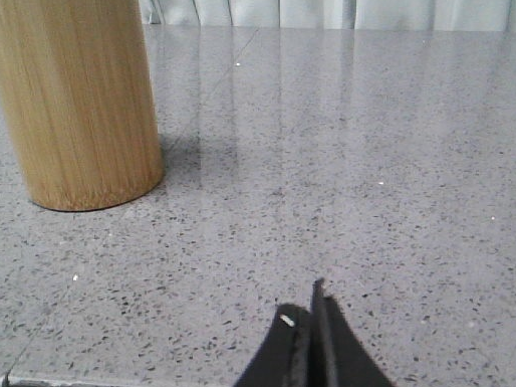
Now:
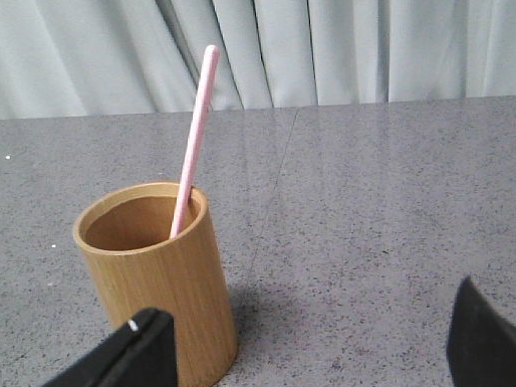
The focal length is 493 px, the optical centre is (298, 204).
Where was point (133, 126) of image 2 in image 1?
hidden
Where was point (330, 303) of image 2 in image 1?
[277, 150]
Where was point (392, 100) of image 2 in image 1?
[358, 27]
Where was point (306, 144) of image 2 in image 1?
[264, 49]
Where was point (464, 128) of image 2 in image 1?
[431, 47]
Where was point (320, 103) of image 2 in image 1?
[283, 24]
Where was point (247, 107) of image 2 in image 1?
[204, 22]
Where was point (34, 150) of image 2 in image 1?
out of view
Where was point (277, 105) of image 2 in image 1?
[237, 22]
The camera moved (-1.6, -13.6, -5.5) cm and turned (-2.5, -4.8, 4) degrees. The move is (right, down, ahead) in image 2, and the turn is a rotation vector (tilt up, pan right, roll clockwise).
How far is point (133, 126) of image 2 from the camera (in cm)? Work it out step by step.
In image 1: hidden, so can't triangulate
Depth by eye ≈ 76.9 cm
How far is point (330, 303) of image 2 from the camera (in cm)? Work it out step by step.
In image 1: (277, 150)
Lens distortion: small
With the camera's turn undone = (277, 150) rotated by (2.5, 4.8, -4) degrees = (314, 128)
Parallax in y = 128 - 303 = -175 px
Pixels from centre = 128 - 204 = -76 px
Depth = (focal length · move down - pixels from centre · move ahead) / parallax = (493 · (-13.6) - (-76) · (-5.5)) / (-175) = (-6704.8 - 418) / (-175) = -7122.8 / (-175) = 40.7 cm
